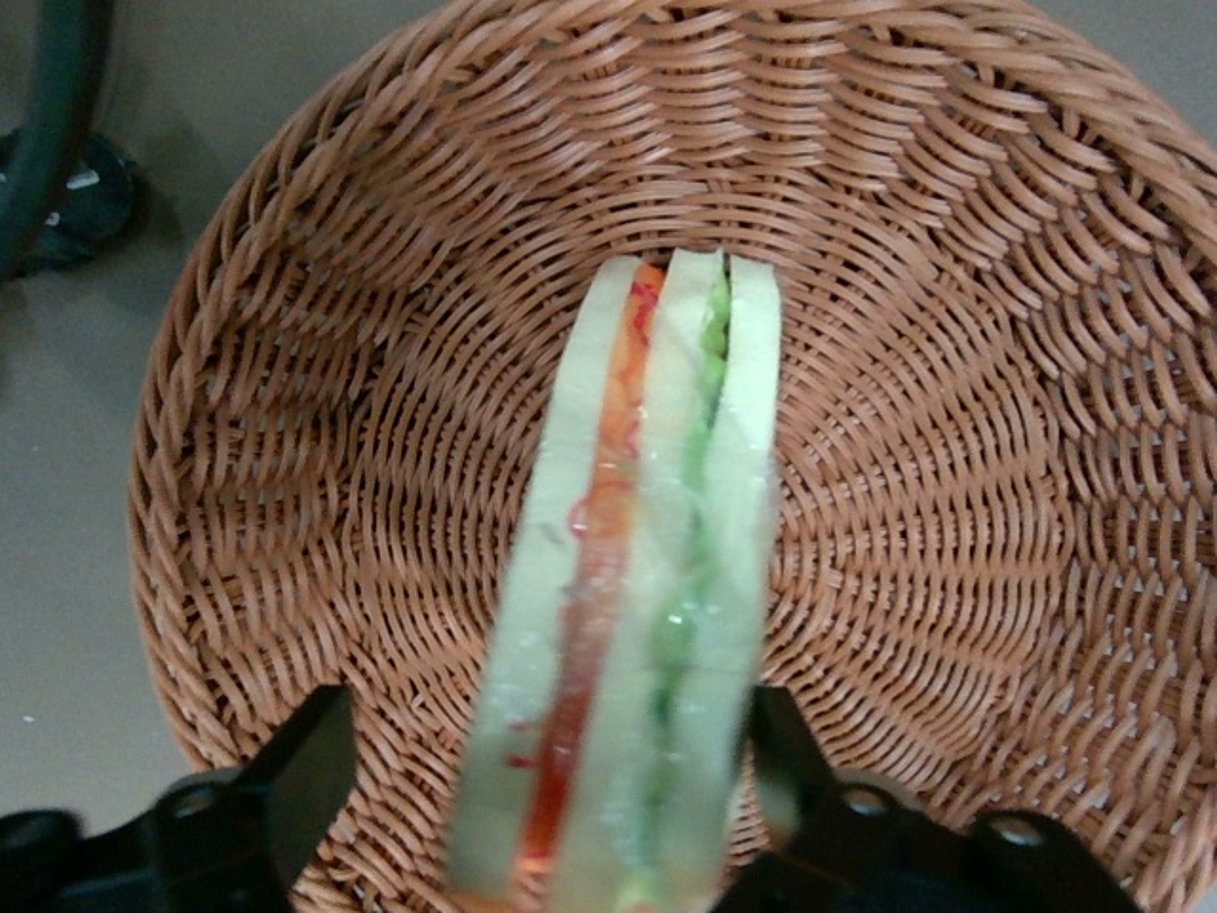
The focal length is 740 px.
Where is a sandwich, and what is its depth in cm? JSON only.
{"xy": [637, 630], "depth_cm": 16.3}
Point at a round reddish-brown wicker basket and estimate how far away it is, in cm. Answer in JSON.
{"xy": [345, 381], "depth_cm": 21.8}
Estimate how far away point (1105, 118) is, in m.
0.16
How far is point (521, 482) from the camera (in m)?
0.22
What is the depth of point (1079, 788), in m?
0.20
